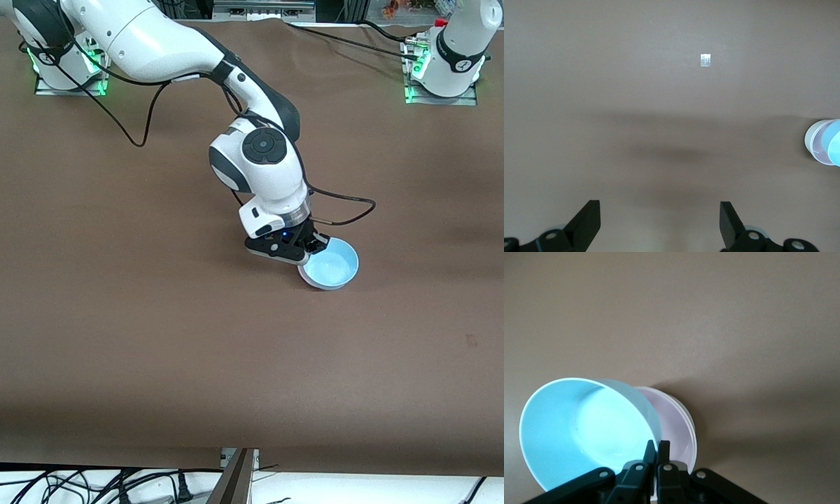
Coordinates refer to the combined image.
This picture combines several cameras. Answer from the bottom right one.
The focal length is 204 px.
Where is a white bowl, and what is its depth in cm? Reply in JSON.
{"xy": [692, 428], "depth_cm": 22.7}
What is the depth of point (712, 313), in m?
0.23
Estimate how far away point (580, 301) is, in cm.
28.7
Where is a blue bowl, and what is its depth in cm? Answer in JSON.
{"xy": [582, 425], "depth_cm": 19.3}
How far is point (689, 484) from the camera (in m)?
0.11
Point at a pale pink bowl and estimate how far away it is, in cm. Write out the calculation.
Location: (673, 425)
Opposite edges: (657, 390), (694, 464)
Apparent size = sqrt((694 - 657)**2 + (464 - 390)**2) = 83 px
Physical size ~ 9.4 cm
Distance = focal length * physical size / apparent size = 204 * 9.4 / 83 = 23.1 cm
